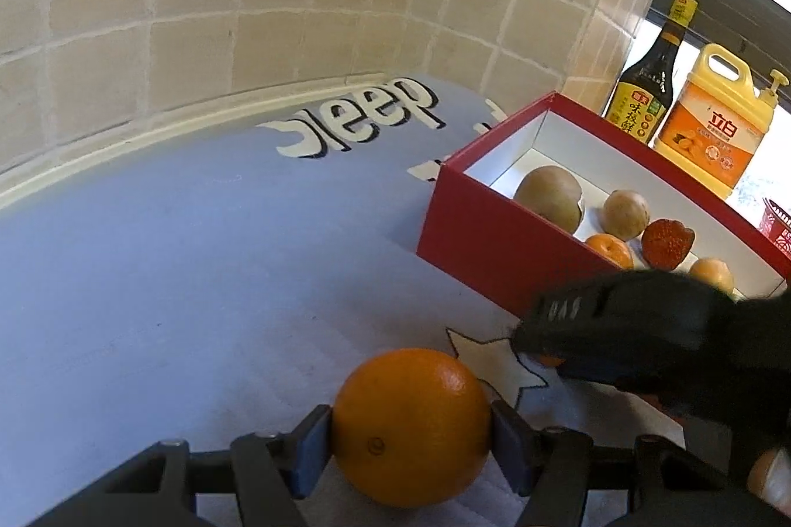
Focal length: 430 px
The big orange at (410,416) less wide than 8 cm?
Yes

From where the camera stands, is the yellow detergent jug or the red box closer?
red box

How far away does the big orange at (410,416) sit from the point where this was shot? [centimetres]
12.4

Can you see whether the small red basket at (777,224) or the brown fruit at (547,190) is farther from the camera?
small red basket

